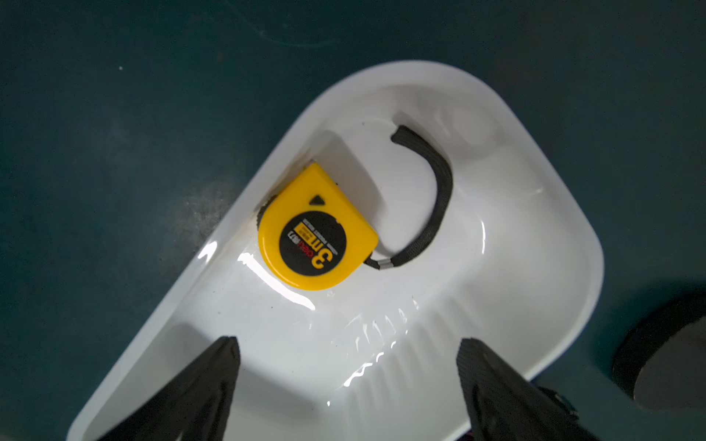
**Question:** Tell me which way, left or right, the TCP should go for the dark round tape measure.
**Answer:** Easy: left.

**Question:** Hand frame: the dark round tape measure's up/down offset from the tool axis? (Unit: m)
**Answer:** The dark round tape measure is 0.02 m up.

**Question:** After going 0.08 m forward, am I still short of the dark round tape measure? (Y/N)
**Answer:** N

